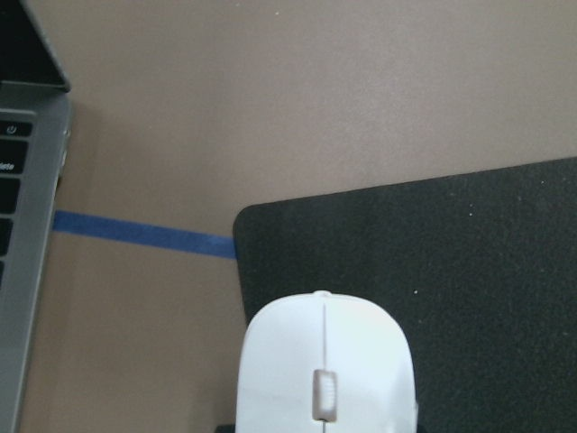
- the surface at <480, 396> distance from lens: 19.6 centimetres.
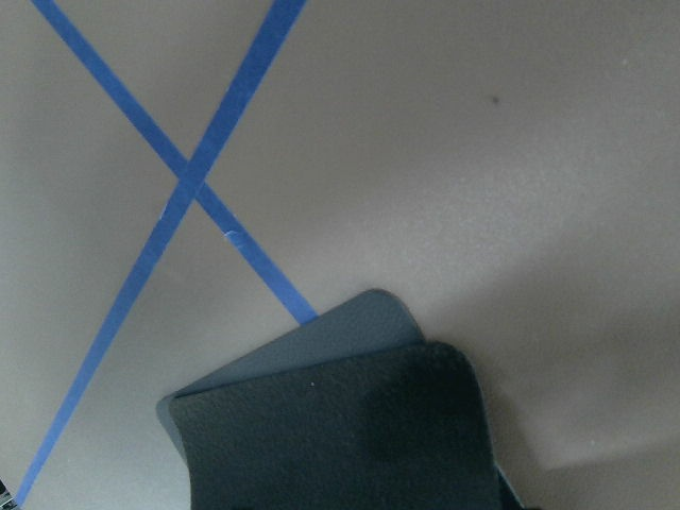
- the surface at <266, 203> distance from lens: 18.1 centimetres.
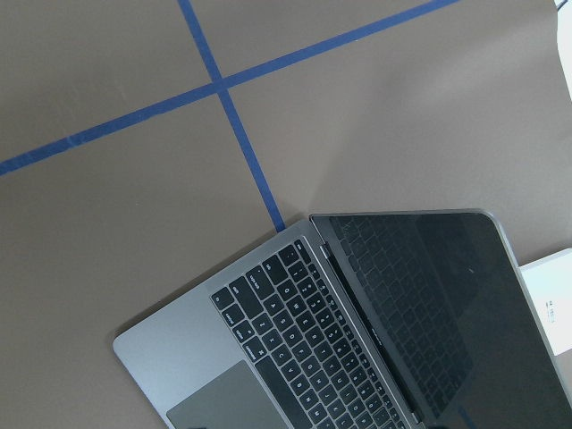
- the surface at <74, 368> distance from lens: 36.2 centimetres.
